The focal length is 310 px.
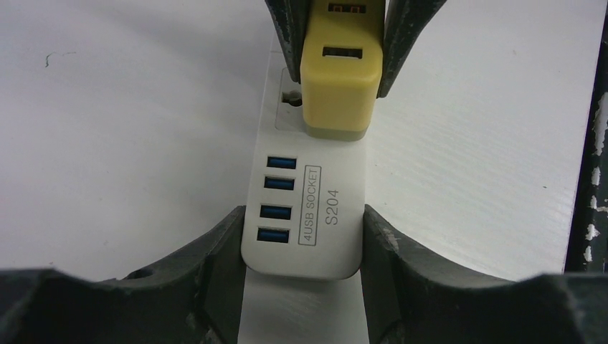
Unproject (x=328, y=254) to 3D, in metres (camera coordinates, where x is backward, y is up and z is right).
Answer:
(-0.119, -0.031, 0.007)

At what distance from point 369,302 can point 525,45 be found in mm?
198

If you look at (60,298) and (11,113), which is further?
(11,113)

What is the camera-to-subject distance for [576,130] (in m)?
0.182

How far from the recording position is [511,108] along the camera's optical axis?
7.27 inches

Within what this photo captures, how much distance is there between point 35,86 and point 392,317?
0.720 ft

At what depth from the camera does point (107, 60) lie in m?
0.183

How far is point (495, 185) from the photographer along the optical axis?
0.167 m

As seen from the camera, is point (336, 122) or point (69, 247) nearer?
point (336, 122)

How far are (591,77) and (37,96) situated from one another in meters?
0.335

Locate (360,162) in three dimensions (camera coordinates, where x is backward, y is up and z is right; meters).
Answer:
(-0.130, 0.005, 0.022)

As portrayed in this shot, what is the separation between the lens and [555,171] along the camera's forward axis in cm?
17.2

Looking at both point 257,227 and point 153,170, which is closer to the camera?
point 257,227

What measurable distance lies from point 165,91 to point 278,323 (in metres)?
0.140

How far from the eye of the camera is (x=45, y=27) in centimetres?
19.0

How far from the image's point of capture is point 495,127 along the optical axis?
18.0 centimetres

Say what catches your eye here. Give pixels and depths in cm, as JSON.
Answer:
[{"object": "socket", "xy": [305, 233], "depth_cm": 12.1}]

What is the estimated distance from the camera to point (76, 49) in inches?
7.29
